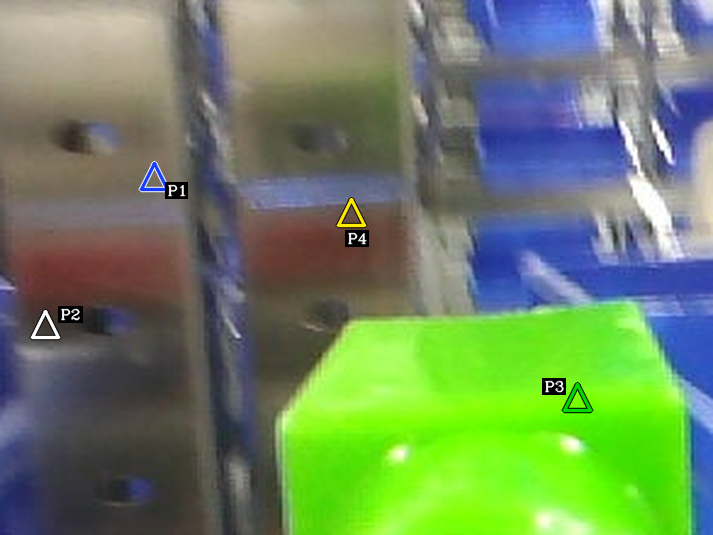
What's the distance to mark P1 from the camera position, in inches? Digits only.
12.3
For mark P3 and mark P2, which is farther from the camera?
mark P2
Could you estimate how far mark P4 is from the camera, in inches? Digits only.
12.4
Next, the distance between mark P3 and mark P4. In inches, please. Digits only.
8.7
